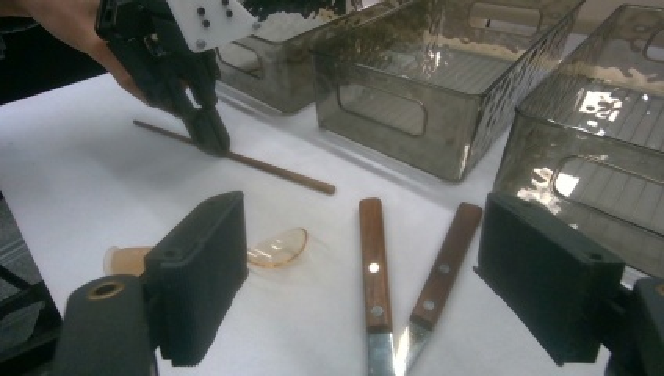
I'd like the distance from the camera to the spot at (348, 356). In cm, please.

Approx. 17.7 cm

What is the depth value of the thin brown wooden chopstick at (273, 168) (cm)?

Approx. 29.2 cm

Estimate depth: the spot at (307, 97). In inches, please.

Approx. 14.3 in

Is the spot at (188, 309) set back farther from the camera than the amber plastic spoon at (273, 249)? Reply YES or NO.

NO

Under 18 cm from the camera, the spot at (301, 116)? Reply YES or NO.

NO

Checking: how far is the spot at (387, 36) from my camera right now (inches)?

Approx. 14.7 in

